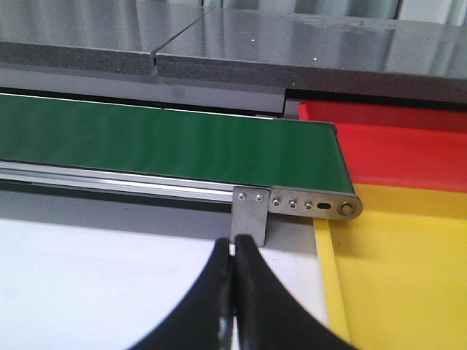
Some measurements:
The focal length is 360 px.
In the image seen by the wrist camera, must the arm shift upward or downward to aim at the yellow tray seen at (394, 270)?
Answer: To be aimed dead at the yellow tray seen at (394, 270), I should move in my camera view down.
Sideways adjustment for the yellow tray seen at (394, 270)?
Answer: The side offset from the fingertips to the yellow tray seen at (394, 270) works out to 0.145 m right.
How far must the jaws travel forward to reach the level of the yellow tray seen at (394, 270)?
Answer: Along where the gripper points, the separation between its tips and the yellow tray seen at (394, 270) is 0.181 m.
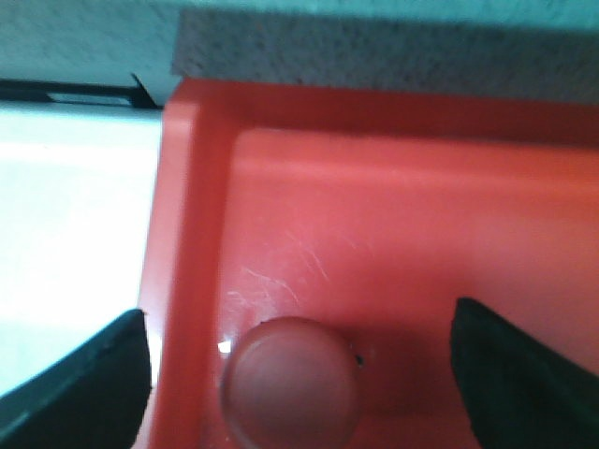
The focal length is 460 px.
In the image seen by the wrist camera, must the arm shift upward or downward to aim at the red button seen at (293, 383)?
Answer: To be aimed dead at the red button seen at (293, 383), I should move in my camera view down.
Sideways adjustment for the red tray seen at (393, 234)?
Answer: The side offset from the fingertips to the red tray seen at (393, 234) works out to 0.040 m right.
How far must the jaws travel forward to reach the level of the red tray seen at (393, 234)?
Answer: Along where the gripper points, the separation between its tips and the red tray seen at (393, 234) is 0.093 m.
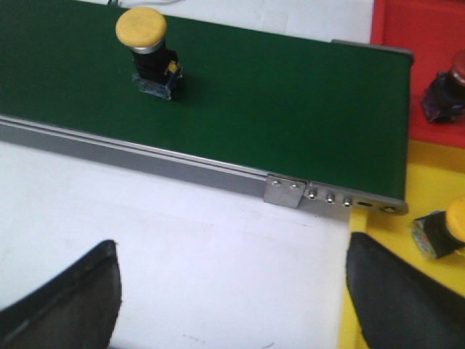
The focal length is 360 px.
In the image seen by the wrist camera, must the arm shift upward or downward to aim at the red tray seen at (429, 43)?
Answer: To be aimed dead at the red tray seen at (429, 43), I should move in my camera view up.
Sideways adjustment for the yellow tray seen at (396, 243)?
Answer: The side offset from the fingertips to the yellow tray seen at (396, 243) works out to 0.150 m right.
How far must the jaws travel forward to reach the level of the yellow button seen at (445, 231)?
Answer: Along where the gripper points, the separation between its tips and the yellow button seen at (445, 231) is 0.154 m.
